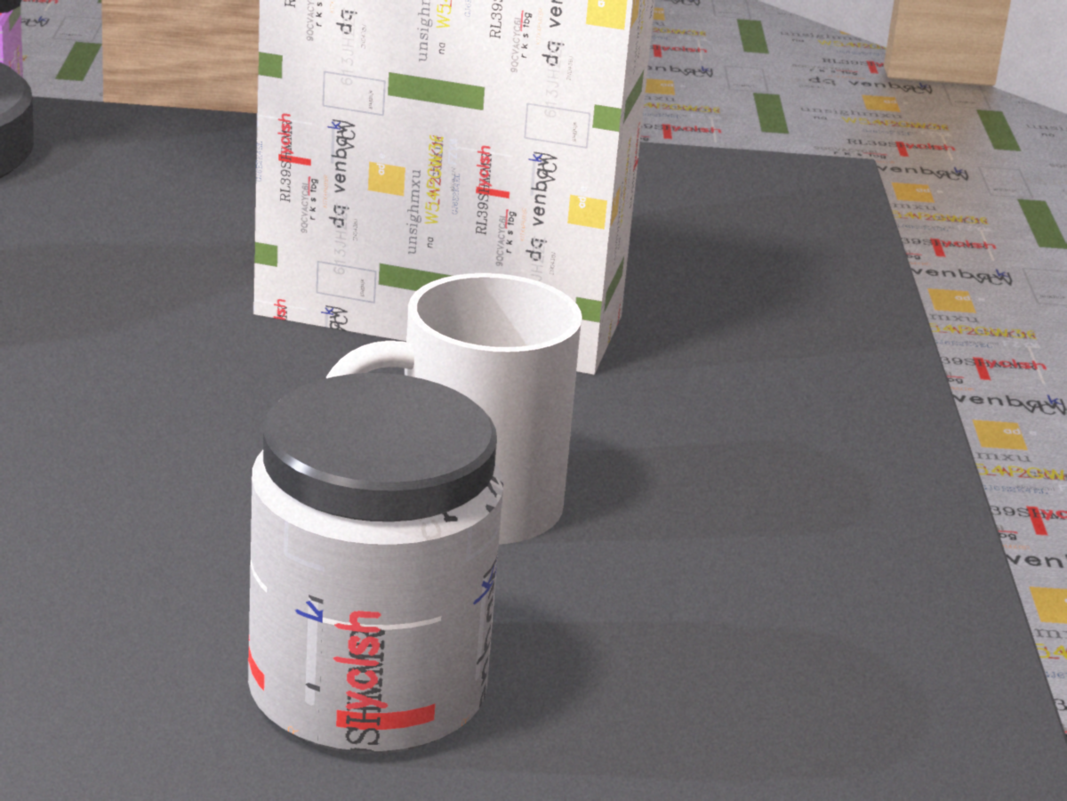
Q1. Depth ordering question: the jar located at (373, 562) in front of the surface at (987, 147) relative to the camera? Answer yes or no.
A1. Yes

Q2. Depth ordering question: the surface at (308, 217) in front of the surface at (646, 106) relative to the camera? Answer yes or no.
A2. Yes

Q3. Depth ordering question: the surface at (649, 270) in front of the surface at (489, 28) relative to the camera? Answer yes or no.
A3. No

